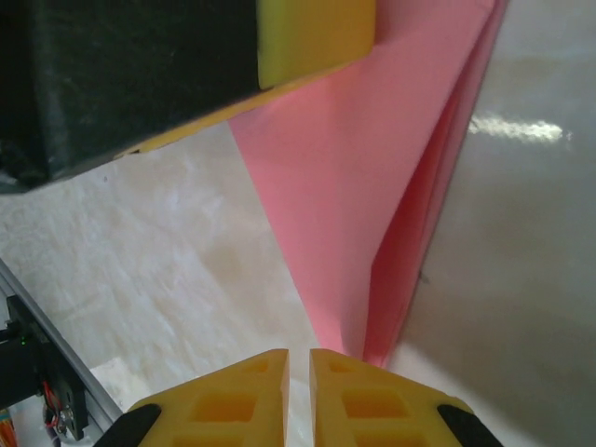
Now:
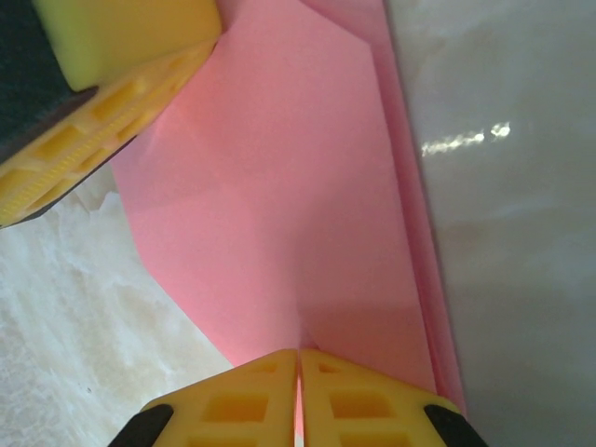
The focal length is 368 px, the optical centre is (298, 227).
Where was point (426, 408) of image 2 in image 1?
on the gripper
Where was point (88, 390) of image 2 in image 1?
[105, 179]
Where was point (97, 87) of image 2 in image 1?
moved
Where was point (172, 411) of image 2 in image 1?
on the gripper
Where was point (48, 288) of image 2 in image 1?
hidden
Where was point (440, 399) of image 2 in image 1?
on the gripper
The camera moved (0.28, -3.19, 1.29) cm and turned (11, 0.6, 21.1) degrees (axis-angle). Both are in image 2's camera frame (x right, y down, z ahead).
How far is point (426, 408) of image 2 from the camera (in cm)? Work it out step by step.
In image 1: it moves with the camera, so can't triangulate
Estimated depth: about 6.2 cm
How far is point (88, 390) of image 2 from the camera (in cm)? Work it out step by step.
In image 1: (105, 179)
Lens distortion: small
With the camera's turn undone = (105, 179) rotated by (-11, -0.6, -21.1) degrees = (106, 323)
Parallax in y = 323 - 390 = -67 px
Pixels from centre = 323 - 227 = 96 px
Depth = (focal length * move down - pixels from centre * move ahead) / parallax = (368 * (-3.19) - 96 * 1.29) / (-67) = (-1173.92 - 123.84) / (-67) = -1297.76 / (-67) = 19.4 cm
